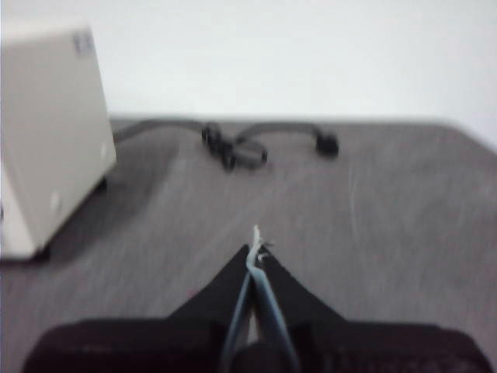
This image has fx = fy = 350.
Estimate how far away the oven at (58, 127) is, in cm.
32.6
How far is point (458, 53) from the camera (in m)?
0.67
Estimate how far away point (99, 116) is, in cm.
41.5
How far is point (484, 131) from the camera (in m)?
0.74
